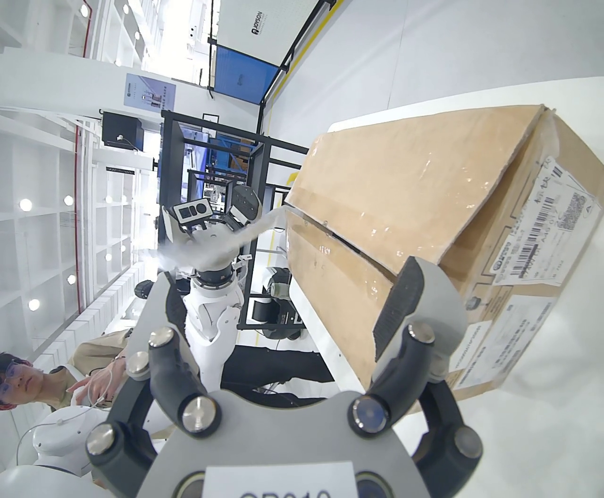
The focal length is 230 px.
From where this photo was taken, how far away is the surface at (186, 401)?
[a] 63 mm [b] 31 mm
[a] 63 mm
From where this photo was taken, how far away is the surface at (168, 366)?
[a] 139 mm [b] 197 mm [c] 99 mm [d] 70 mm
[d] 70 mm
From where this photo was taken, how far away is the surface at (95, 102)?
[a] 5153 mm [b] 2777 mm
[b] 2777 mm
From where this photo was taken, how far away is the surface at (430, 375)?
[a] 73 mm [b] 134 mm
[a] 73 mm
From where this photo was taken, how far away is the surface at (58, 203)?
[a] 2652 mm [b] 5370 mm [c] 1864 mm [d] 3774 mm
[d] 3774 mm
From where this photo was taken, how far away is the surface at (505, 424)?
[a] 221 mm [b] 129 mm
[a] 221 mm
